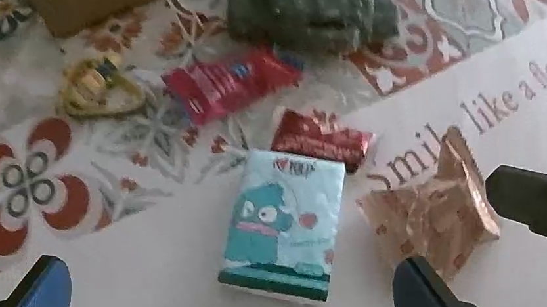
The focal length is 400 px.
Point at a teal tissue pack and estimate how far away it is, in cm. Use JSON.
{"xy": [283, 226], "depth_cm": 18.7}
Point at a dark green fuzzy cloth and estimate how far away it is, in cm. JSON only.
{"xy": [309, 6], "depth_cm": 25.3}
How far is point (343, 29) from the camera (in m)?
0.249
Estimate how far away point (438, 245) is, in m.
0.179
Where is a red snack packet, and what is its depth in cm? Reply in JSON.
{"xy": [230, 85], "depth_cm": 23.0}
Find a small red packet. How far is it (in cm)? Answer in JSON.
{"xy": [322, 138], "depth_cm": 21.9}
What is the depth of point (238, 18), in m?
0.262
